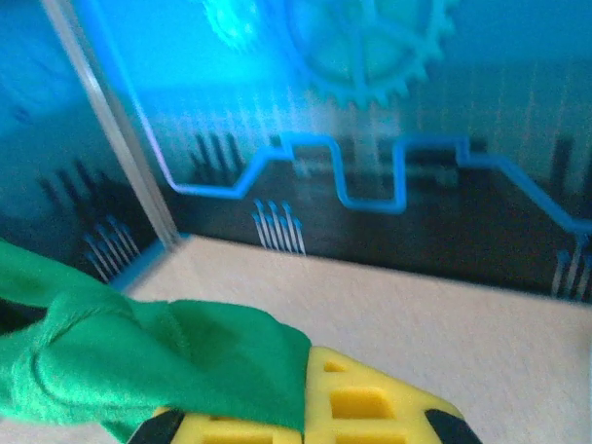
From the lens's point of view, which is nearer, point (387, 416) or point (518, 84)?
point (387, 416)

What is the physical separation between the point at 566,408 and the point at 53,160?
101.1 cm

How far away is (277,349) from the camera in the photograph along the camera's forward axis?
8.1 cm

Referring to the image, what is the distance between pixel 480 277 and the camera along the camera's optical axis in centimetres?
71.6

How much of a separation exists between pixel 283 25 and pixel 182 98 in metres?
0.292

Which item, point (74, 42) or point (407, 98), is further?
point (74, 42)

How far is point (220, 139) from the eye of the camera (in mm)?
818

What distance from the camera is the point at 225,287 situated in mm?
850

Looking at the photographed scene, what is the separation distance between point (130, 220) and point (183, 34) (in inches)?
19.74

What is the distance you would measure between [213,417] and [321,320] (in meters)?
0.678

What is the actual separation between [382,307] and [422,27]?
0.472 meters

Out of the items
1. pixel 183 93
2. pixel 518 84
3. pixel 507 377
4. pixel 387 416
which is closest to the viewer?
pixel 387 416

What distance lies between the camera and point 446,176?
2.086 ft

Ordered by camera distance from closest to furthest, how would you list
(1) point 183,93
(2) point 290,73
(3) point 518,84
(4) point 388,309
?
(3) point 518,84
(2) point 290,73
(4) point 388,309
(1) point 183,93

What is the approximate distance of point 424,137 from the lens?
61.6cm

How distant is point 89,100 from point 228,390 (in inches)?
37.99

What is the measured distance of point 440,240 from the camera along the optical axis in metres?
0.711

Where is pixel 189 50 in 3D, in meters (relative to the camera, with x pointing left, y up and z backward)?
(0.203, 0.327, -0.724)

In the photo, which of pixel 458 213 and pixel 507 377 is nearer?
pixel 507 377

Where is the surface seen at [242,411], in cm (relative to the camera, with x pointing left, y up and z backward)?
(0.9, -3.2, -6.4)

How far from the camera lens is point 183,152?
893 mm

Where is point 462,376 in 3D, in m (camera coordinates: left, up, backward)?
(-0.255, -0.236, -0.574)

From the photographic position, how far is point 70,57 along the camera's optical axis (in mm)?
816
